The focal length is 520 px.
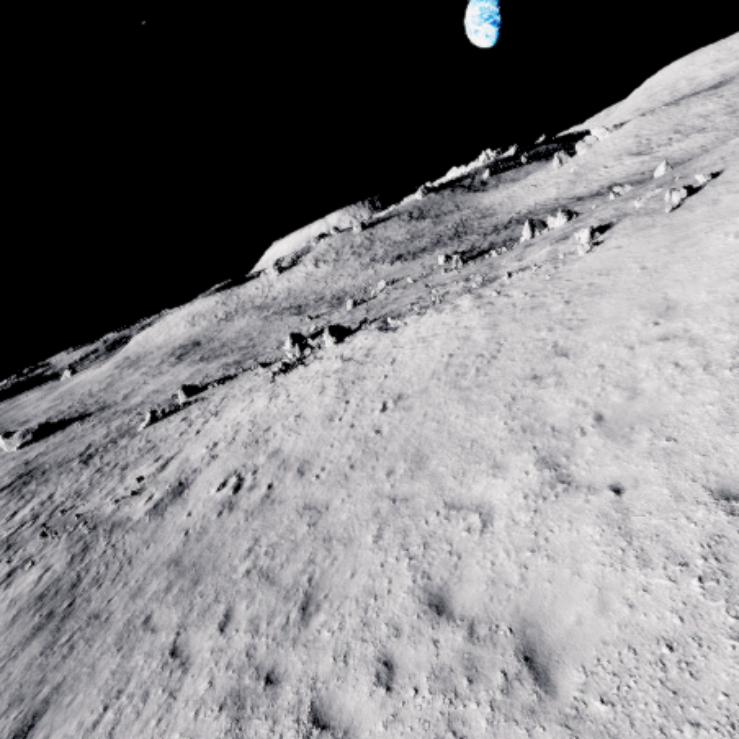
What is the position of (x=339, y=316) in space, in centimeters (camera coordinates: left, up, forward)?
(328, 528, 5347)

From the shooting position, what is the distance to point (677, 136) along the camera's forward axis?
71119 mm

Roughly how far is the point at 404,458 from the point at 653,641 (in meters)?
6.93

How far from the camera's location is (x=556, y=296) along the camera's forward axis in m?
15.8

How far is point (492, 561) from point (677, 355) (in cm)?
522

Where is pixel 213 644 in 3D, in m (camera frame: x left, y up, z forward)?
(2.83, -4.99, 9.05)

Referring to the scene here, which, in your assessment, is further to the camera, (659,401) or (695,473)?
(659,401)

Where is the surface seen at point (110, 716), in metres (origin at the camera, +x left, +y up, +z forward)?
(4.49, -6.01, 8.48)

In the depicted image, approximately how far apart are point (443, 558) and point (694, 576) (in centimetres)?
342

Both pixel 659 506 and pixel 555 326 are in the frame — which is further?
pixel 555 326

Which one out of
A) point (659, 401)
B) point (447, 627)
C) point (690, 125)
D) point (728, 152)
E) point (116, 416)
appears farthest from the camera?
point (690, 125)

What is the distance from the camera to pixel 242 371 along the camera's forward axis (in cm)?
4506

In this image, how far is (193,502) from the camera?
16560 millimetres

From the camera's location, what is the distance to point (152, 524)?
16.4 m

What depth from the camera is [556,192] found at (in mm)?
79753

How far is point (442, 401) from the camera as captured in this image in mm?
13843

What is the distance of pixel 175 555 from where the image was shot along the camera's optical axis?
13.4 metres

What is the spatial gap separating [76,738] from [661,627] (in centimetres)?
922

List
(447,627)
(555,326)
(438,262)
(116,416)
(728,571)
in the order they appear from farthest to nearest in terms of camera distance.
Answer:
(438,262) → (116,416) → (555,326) → (447,627) → (728,571)

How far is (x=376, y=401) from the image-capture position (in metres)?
16.7

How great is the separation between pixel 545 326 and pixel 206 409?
2561 cm

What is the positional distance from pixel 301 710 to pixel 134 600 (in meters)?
7.03

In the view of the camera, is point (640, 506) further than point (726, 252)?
No
